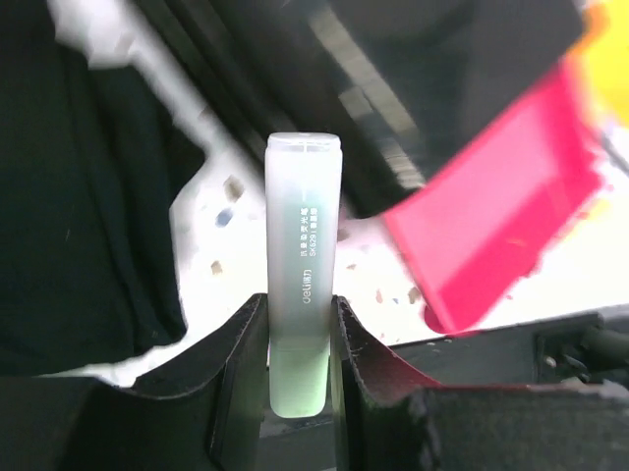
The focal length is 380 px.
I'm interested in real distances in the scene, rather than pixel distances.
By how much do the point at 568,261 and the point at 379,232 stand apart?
0.944 feet

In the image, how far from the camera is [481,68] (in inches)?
7.16

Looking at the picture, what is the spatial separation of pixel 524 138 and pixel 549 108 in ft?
0.083

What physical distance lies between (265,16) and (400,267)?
0.946 ft

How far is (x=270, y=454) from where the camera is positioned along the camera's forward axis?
1.152 feet

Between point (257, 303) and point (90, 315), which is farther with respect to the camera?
point (90, 315)

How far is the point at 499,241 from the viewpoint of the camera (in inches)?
10.73

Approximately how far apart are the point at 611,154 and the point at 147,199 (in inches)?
22.52

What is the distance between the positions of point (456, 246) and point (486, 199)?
4.2 cm

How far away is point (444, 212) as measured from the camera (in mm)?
257

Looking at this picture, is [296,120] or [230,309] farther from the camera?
[230,309]

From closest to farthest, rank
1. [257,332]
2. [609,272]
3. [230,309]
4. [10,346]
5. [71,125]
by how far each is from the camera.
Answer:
[257,332] → [71,125] → [10,346] → [230,309] → [609,272]

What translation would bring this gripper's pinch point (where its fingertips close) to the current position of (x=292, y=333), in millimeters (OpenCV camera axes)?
(-2, 9, -15)

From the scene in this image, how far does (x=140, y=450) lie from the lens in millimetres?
46

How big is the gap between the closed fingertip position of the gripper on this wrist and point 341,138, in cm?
7.6

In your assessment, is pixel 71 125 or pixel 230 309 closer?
pixel 71 125

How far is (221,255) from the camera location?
0.325 meters

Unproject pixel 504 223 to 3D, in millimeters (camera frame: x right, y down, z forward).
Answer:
(135, -11, 280)

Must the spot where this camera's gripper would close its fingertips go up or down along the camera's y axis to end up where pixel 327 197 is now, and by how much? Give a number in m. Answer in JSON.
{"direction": "up", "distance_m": 0.037}

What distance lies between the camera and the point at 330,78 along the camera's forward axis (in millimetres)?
161

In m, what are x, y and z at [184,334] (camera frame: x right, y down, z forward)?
(-0.103, 0.072, 0.288)

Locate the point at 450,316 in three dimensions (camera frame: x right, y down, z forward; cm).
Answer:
(8.0, 4.8, 23.6)

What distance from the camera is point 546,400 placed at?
3.2 centimetres

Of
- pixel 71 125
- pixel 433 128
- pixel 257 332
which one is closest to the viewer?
pixel 257 332

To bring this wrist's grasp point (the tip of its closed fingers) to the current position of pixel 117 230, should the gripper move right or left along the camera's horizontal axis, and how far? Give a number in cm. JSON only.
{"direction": "left", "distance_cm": 11.6}

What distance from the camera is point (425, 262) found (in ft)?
0.823

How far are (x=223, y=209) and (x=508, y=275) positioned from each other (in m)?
0.223
